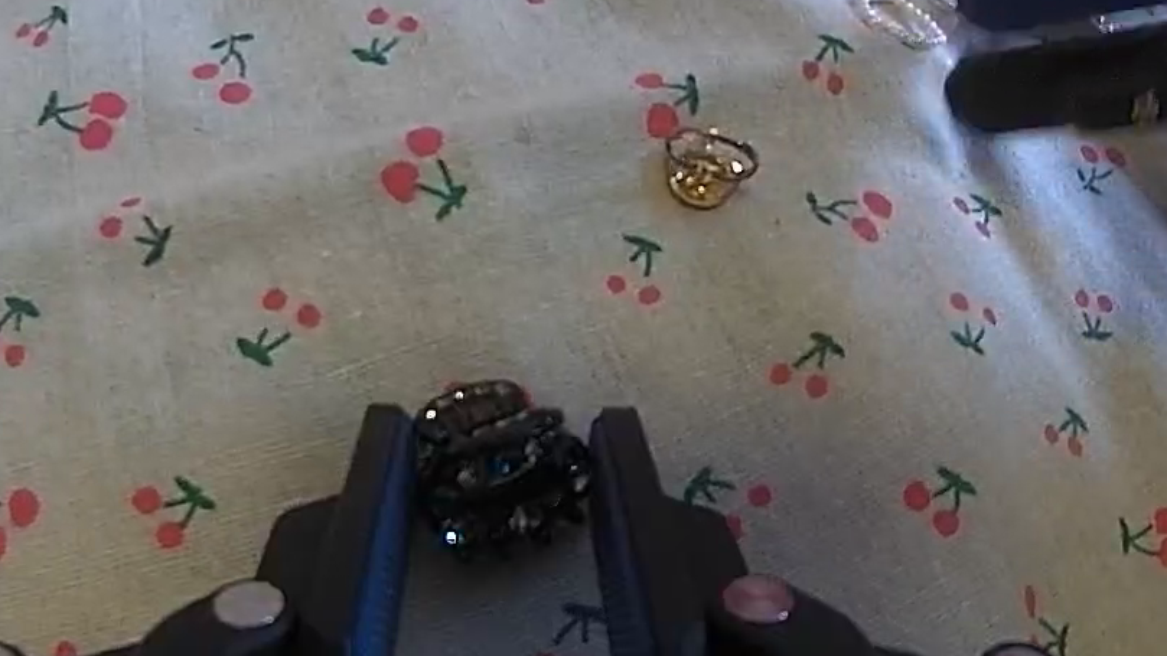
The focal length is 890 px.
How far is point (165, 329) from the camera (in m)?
0.134
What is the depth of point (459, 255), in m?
0.143
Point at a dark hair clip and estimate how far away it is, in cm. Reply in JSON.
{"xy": [499, 476], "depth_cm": 11.2}
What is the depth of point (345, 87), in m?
0.158
